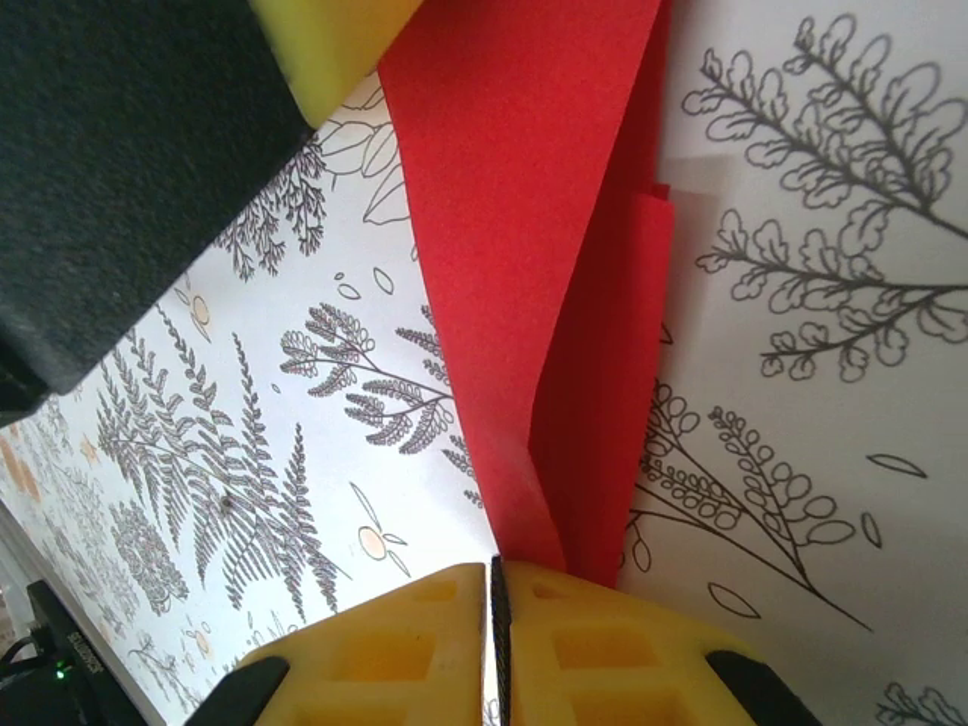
In the tool frame, the up-or-down offset from the tool line to the red paper @ <508, 91> is 7.1cm up.
For the fingertips to be even with the red paper @ <508, 91>, the arm must advance 0.9cm.
